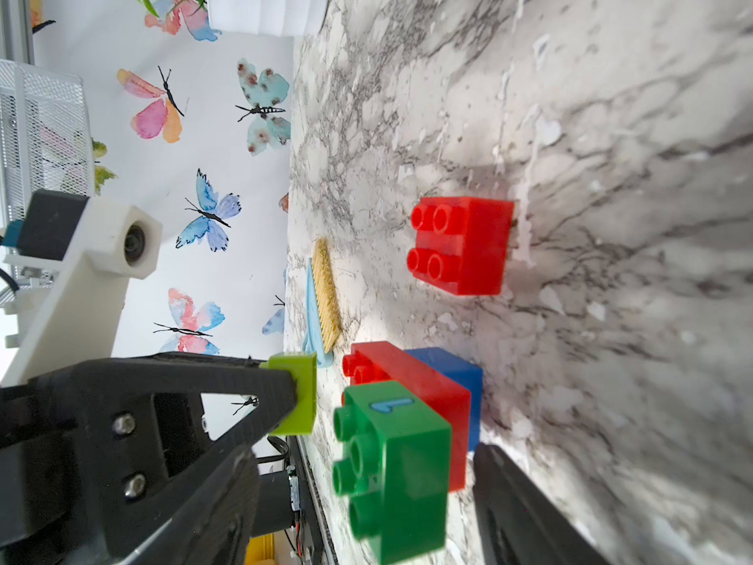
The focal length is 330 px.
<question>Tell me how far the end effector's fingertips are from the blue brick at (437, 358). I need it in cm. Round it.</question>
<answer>6</answer>
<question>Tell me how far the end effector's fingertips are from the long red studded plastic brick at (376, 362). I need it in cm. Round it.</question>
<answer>4</answer>
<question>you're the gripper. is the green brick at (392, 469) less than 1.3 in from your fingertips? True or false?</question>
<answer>true</answer>
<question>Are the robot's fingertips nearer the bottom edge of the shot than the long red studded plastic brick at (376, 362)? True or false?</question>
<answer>true</answer>
